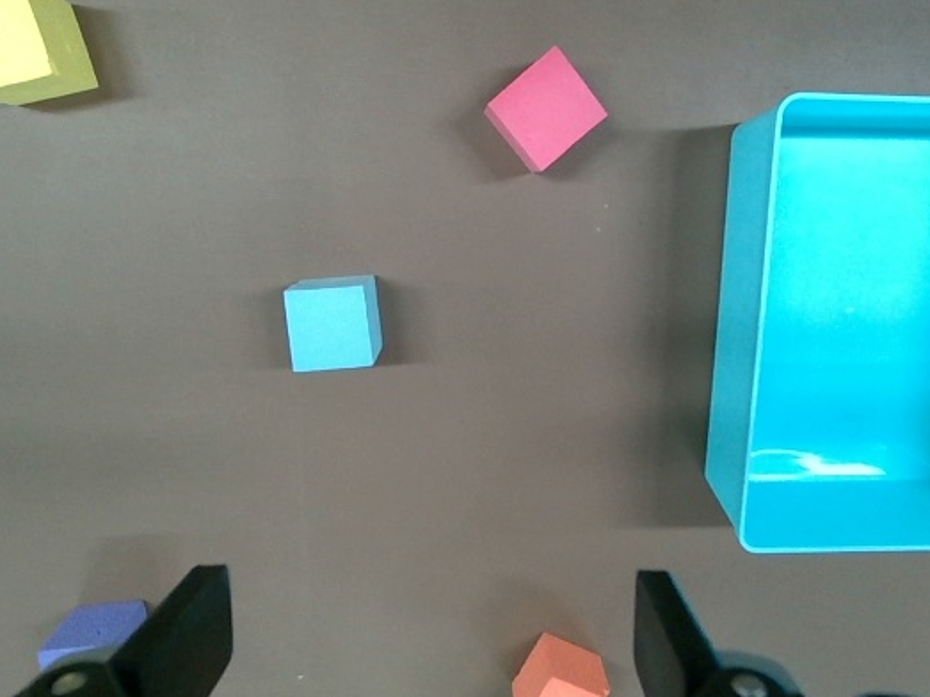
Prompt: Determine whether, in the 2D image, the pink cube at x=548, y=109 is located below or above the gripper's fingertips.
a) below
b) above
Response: b

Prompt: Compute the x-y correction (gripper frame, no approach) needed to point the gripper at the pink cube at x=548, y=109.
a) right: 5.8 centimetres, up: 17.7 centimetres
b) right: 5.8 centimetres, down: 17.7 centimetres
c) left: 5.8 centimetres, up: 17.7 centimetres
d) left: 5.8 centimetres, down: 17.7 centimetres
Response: a

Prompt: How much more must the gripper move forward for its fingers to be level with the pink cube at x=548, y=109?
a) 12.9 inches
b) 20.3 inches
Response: a

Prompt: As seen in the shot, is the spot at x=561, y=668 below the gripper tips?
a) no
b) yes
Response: b

